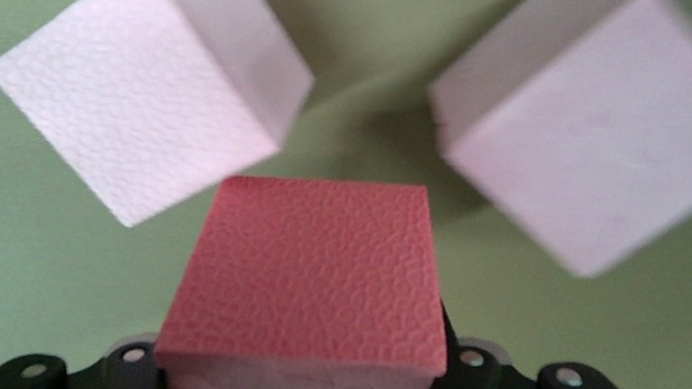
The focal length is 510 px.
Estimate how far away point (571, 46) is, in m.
0.123
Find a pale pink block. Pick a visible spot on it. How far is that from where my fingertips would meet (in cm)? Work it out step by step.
Where the fingertips would meet: at (317, 322), depth ≈ 16.4 cm
Pale pink block: at (596, 116), depth ≈ 12.7 cm
Ahead = object depth − fingertip depth = 12.7 − 16.4 = -3.7 cm
Right of the fingertips ≈ 7.2 cm
Down from the fingertips ≈ -6.5 cm
Straight-line distance = √(ahead² + right² + down²) = √((-3.7)² + 7.2² + (-6.5)²) = 10.4 cm
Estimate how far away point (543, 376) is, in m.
0.111
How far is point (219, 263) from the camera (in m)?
0.121
